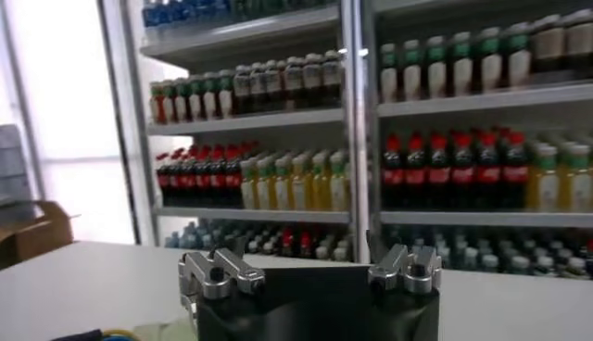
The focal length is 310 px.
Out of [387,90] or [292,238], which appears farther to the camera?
[292,238]

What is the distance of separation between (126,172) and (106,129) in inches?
50.96

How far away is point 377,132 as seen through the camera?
1.005m

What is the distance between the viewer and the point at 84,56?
2217 millimetres

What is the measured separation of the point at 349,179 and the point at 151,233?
1.915 m

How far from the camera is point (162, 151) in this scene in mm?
2149

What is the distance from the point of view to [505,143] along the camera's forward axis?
931 mm

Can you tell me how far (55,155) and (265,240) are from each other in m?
2.255

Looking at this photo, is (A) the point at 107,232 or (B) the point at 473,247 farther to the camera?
(A) the point at 107,232

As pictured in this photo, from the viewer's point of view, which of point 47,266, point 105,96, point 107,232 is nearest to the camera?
point 47,266

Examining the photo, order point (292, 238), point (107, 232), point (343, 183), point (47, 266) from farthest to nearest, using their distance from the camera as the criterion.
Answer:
point (107, 232), point (292, 238), point (343, 183), point (47, 266)

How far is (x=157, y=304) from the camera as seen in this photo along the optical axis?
47.8cm

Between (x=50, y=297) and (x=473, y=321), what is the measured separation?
0.664 m

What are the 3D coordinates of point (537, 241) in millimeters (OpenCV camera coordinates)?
(805, 228, 1029)

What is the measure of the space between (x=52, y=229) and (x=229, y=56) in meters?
2.066

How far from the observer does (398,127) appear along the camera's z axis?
4.268 feet

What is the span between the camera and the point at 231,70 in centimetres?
122.4

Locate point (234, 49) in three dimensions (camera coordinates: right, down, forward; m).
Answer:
(-0.291, -0.556, 1.371)

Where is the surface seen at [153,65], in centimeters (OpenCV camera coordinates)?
(-97.3, -72.1, 202.7)

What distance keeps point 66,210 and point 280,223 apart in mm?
2204

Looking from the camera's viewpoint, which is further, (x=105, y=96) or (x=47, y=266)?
(x=105, y=96)

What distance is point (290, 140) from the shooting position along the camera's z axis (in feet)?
4.817

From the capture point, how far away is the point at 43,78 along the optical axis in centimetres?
237.8
